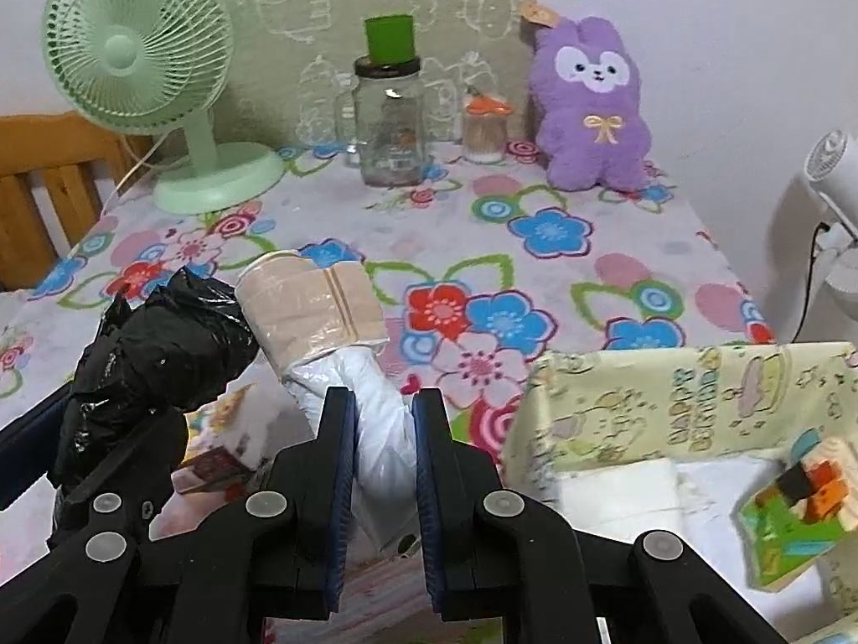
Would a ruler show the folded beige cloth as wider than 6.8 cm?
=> no
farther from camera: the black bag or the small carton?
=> The small carton, I'd say.
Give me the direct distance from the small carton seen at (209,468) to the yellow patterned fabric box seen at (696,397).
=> roughly 26.0 cm
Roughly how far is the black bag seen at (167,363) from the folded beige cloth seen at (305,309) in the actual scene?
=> About 4.2 cm apart.
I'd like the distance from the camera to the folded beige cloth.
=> Close to 13.8 cm.
